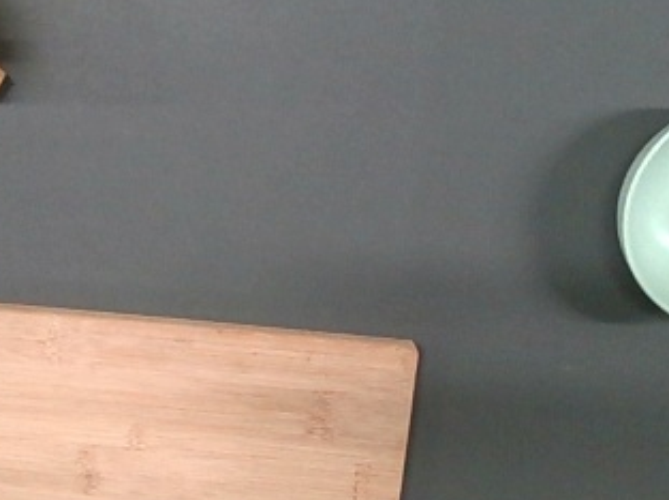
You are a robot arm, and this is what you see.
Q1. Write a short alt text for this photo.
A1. A wooden board and part of a pale green bowl rest on a dark grey surface.

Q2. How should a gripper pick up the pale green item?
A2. Gently pinch it by the rim

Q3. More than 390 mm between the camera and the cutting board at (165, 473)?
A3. Yep.

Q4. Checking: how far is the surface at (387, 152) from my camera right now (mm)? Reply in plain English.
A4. The camera's distance to the surface at (387, 152) comes out to 531 mm.

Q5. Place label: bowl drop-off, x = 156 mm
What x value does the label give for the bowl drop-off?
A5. 156 mm

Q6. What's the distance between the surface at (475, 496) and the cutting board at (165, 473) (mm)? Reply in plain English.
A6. The Euclidean distance from the surface at (475, 496) to the cutting board at (165, 473) measures 213 mm.

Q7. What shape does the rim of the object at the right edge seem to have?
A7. Round

